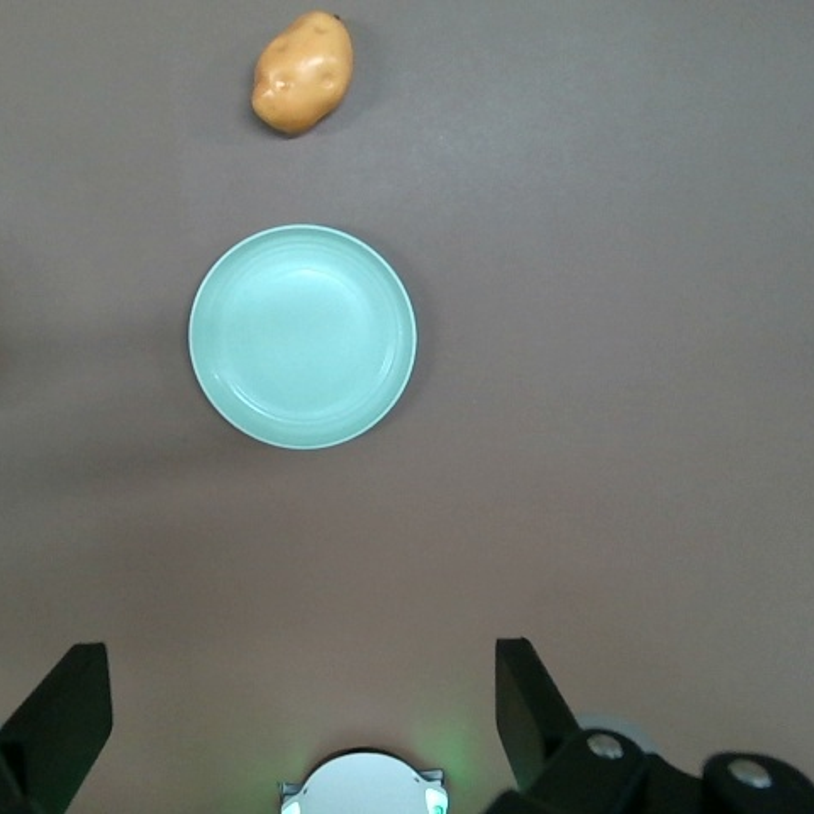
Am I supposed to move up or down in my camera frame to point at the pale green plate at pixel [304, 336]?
Up
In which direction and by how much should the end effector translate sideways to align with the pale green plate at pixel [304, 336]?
3 cm left
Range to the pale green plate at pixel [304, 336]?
58 cm
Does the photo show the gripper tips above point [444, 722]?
Yes
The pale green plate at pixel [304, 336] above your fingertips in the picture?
Yes
